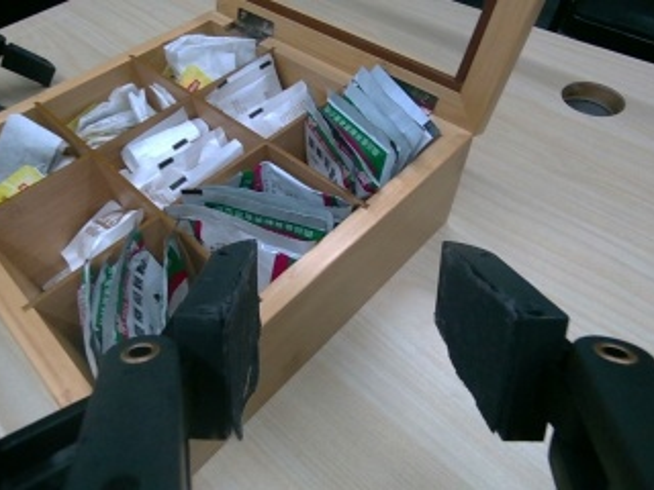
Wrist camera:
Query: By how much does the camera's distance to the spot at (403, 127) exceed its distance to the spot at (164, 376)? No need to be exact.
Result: 165 millimetres
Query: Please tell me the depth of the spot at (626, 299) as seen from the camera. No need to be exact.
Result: 265 millimetres
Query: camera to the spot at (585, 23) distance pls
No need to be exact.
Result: 913 millimetres
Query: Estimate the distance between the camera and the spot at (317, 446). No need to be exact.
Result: 216 millimetres
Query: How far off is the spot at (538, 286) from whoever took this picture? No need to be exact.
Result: 270 millimetres
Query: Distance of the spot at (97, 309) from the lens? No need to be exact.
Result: 176 millimetres
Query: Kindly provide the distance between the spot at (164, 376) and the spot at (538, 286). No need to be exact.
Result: 257 millimetres
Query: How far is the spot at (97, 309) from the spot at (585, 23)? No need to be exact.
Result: 1071 millimetres
